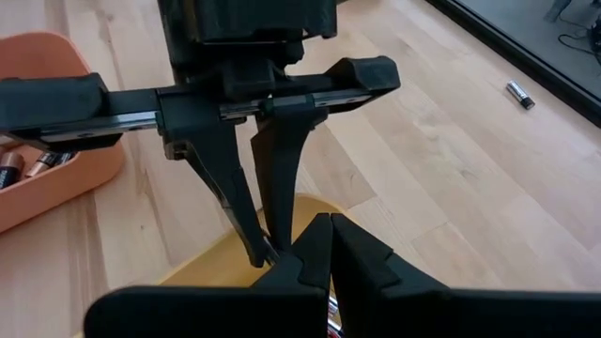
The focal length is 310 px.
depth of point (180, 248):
24.7 cm.
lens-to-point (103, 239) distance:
24.7 cm.
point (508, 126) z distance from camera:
35.2 cm.
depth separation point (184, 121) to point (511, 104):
24.7 cm.
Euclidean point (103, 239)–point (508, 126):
43.1 cm.
